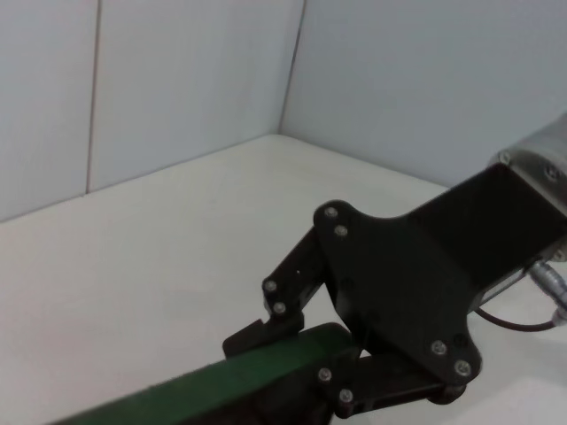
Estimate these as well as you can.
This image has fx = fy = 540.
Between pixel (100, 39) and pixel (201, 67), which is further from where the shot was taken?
The more distant is pixel (201, 67).
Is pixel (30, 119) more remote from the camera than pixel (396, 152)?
no
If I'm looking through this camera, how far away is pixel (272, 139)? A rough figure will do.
76 cm or so.
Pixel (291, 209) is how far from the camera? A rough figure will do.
Approximately 54 cm.
